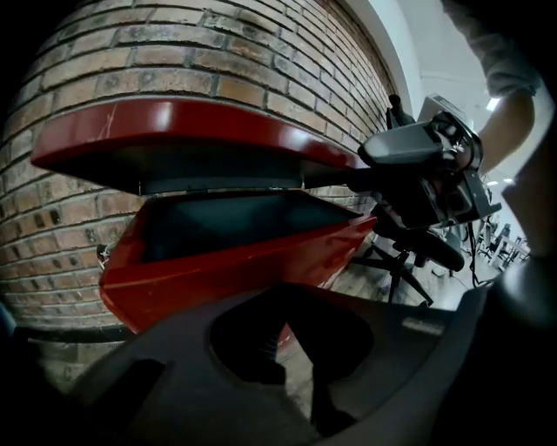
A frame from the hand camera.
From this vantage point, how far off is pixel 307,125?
35.3 cm.
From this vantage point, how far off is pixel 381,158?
8.3 cm.
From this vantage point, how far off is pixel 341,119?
42.3 cm.
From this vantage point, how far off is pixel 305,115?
33.2 cm.
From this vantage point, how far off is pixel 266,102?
25.5 cm.
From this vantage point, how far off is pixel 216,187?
22.6 cm.
